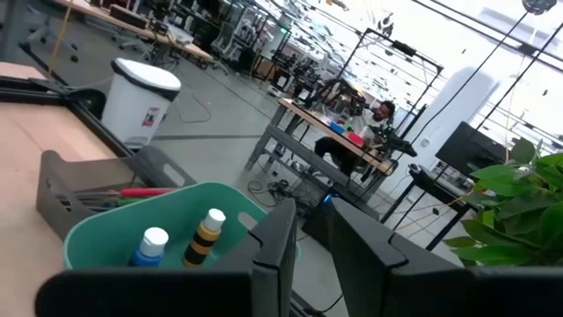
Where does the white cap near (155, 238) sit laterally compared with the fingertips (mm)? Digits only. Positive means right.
-157
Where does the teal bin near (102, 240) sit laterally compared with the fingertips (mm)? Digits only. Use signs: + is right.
-202
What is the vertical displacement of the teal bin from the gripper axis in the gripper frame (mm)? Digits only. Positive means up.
-129
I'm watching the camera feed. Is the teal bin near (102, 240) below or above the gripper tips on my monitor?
below
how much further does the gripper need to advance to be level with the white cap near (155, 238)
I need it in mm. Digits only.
175
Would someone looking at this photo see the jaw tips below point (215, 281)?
no
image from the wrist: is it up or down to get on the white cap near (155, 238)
down
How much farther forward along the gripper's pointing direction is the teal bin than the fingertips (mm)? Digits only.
153
